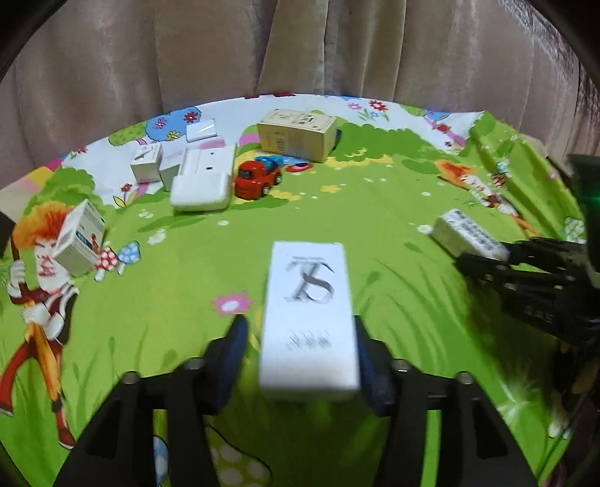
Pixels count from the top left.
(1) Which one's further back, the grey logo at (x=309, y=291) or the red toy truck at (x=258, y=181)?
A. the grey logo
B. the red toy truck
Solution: B
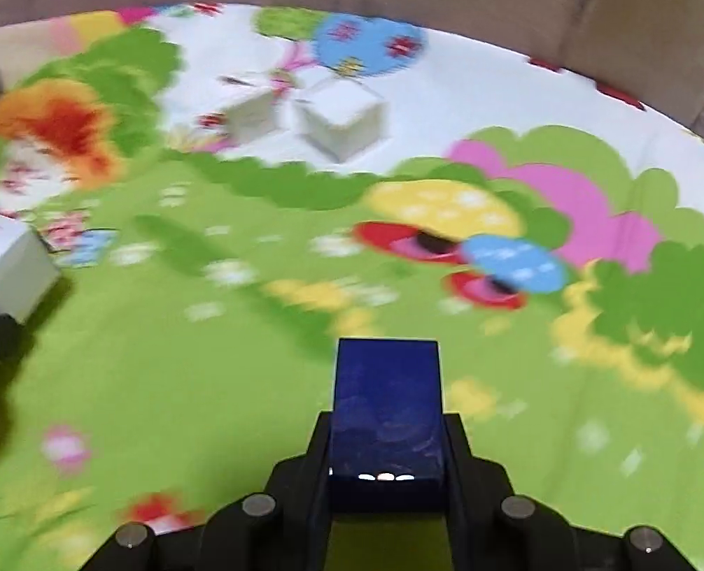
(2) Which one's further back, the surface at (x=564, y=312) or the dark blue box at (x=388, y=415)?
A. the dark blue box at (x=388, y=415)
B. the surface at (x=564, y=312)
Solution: B
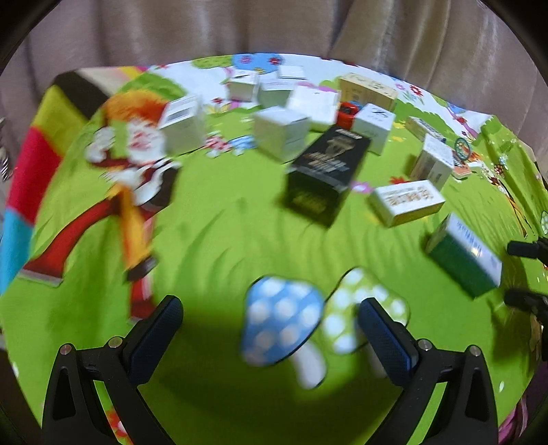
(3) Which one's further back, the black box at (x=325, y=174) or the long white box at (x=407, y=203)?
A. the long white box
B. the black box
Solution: A
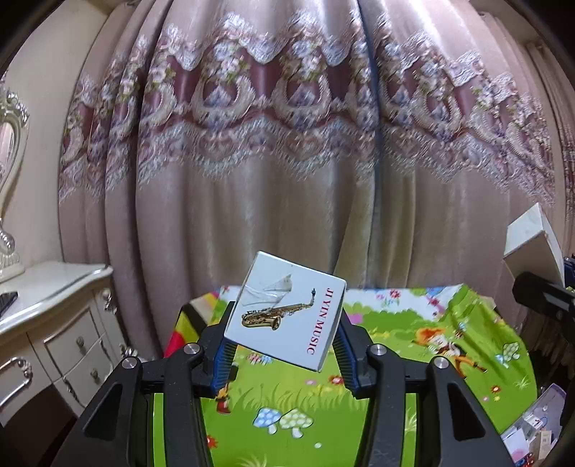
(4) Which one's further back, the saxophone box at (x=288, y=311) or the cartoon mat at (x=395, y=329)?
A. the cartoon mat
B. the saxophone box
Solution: A
